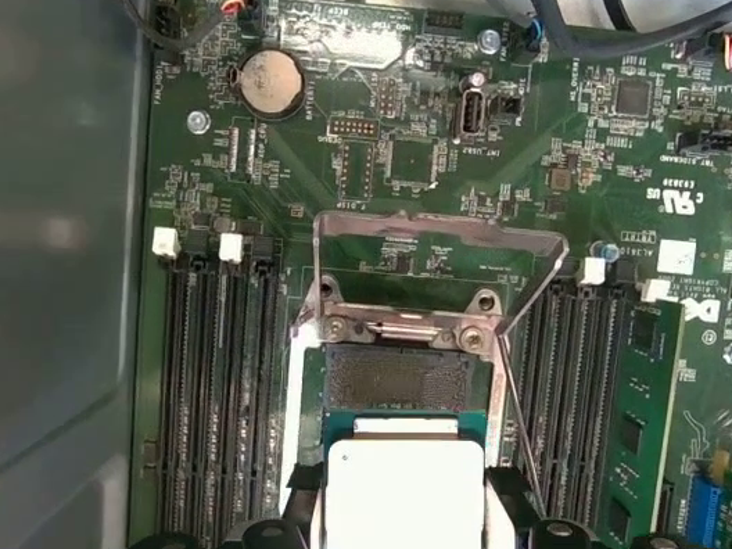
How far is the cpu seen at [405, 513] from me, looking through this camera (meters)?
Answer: 0.142 m
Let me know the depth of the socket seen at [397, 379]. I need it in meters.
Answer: 0.187 m
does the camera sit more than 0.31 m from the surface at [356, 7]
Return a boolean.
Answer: false
